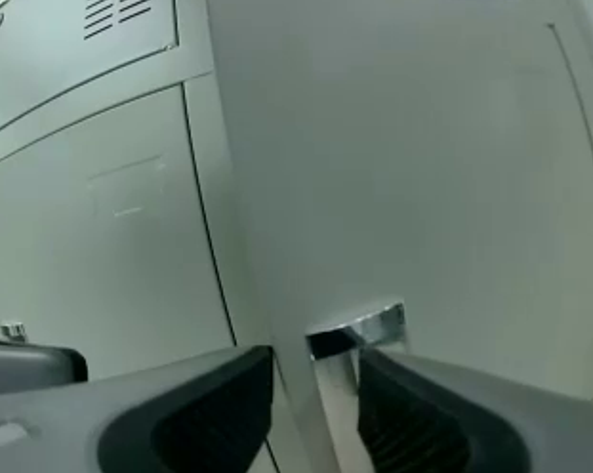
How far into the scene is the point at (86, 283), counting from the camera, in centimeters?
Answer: Around 19.4 cm.
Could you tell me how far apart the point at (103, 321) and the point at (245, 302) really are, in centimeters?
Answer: Around 11.5 cm.
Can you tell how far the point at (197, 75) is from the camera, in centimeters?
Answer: Around 17.3 cm.
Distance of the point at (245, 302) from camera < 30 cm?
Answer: Yep.
